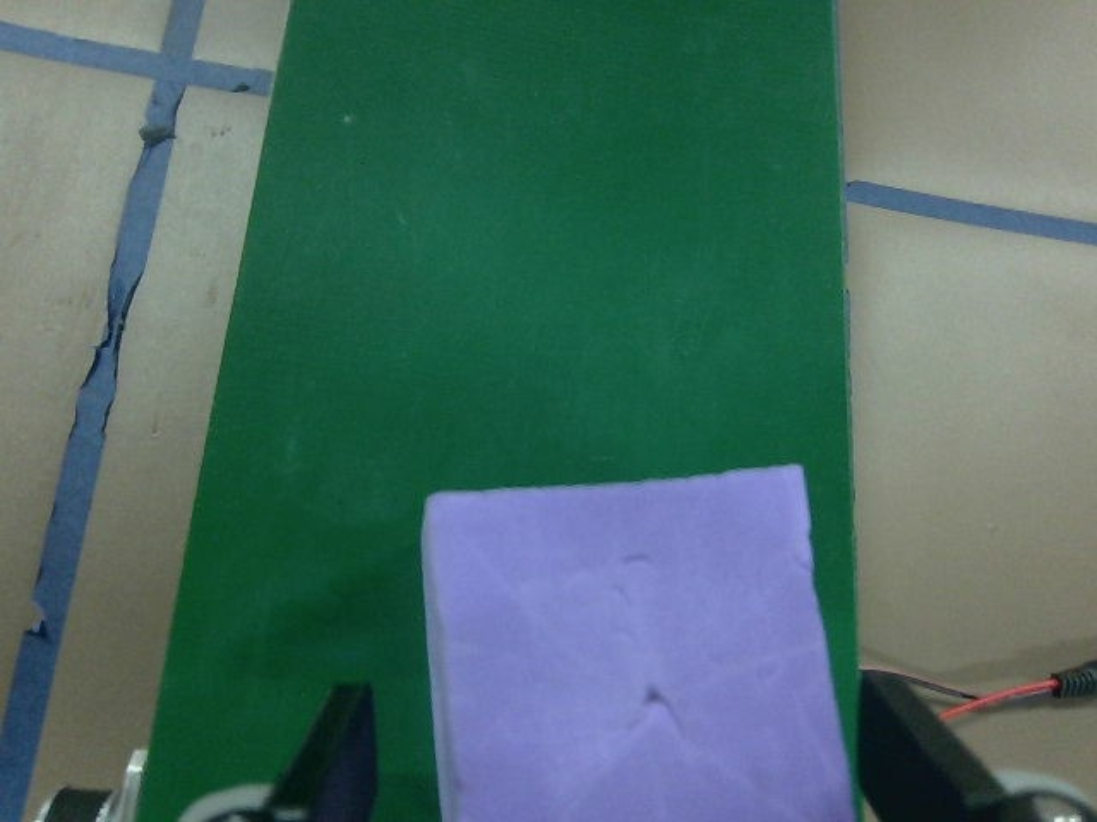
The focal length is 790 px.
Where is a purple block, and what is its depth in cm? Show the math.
Pixel: (629, 668)
Edge pixels: (432, 674), (825, 643)
Size in the image = √((825 - 432)² + (674 - 643)²) = 394 px
True size ≈ 6.7 cm
Depth = focal length · true size / size in the image = 790 · 6.7 / 394 = 13.4 cm
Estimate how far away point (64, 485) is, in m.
0.230
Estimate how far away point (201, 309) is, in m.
0.251
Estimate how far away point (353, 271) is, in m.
0.186
